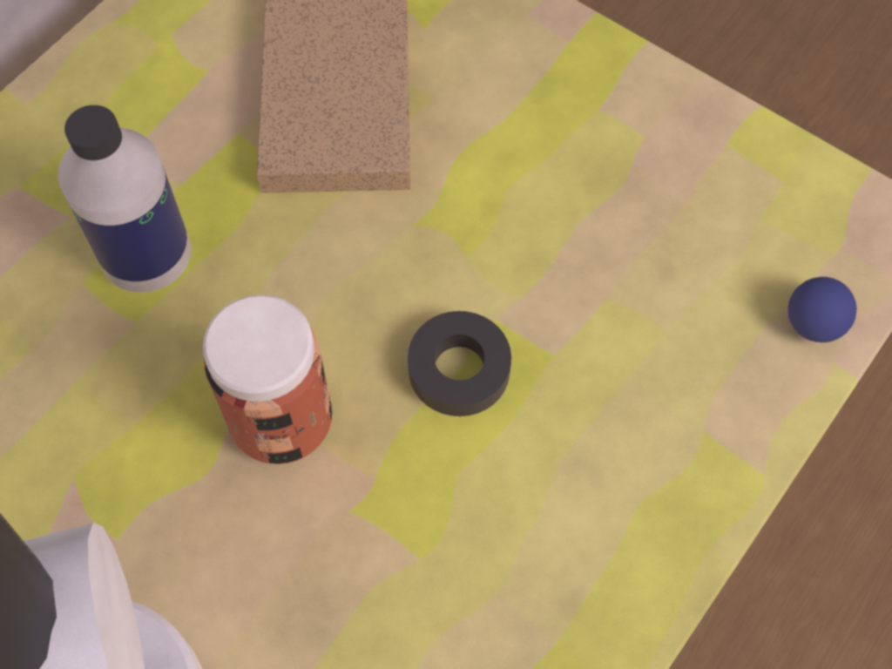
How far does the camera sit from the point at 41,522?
748 mm

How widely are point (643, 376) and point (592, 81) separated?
238 millimetres

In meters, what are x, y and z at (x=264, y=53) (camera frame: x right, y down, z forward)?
(-0.130, -0.201, 0.876)

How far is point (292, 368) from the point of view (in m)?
0.670

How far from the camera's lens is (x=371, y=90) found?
0.862 metres

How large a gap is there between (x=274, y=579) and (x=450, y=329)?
19.1 cm

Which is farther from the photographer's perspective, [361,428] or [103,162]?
[361,428]

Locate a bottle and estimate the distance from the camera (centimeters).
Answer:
(123, 201), 72.7 centimeters

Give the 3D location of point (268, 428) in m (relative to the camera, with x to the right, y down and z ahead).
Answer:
(-0.102, 0.054, 0.705)

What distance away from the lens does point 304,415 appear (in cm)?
71.0

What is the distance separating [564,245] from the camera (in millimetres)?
835

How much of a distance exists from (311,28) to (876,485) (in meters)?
1.111

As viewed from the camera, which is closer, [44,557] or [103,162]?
[44,557]

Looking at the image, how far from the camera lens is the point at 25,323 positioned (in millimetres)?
808

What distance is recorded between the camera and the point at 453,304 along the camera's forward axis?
0.815 metres

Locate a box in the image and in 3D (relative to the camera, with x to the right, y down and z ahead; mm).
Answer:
[334,97], at (-78, -167, 860)

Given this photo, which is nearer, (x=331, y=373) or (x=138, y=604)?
(x=138, y=604)

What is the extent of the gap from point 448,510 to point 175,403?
0.618 ft

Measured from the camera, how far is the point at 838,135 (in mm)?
1906
